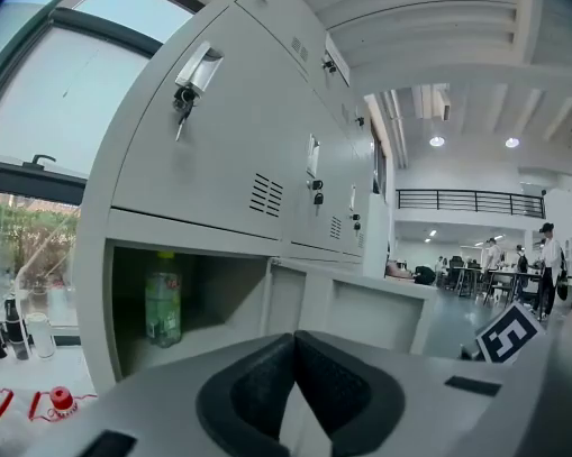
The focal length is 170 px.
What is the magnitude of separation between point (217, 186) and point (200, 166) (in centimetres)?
3.4

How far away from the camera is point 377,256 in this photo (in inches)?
32.30

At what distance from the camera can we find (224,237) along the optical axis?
0.23 metres

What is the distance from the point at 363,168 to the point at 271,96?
582mm

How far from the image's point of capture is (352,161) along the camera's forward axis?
1.987ft

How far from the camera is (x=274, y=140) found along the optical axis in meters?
0.29

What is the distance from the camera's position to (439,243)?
19.227ft

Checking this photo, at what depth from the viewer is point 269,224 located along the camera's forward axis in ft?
0.96

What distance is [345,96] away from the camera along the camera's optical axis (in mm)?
571

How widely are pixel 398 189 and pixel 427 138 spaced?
216.6 cm

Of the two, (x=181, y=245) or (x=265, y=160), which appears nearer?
(x=181, y=245)

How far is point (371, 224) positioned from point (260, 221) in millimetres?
717

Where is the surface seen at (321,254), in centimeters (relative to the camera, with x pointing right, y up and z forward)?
(9.6, -6.9, 44.2)

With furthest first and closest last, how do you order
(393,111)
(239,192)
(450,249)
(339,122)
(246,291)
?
(450,249), (393,111), (339,122), (246,291), (239,192)

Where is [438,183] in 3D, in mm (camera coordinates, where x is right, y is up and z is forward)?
(5682, 1843, 4981)

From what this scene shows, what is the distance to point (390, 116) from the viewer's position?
155.06 inches

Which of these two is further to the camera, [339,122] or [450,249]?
[450,249]

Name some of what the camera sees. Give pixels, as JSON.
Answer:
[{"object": "green bottle", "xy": [162, 298]}]
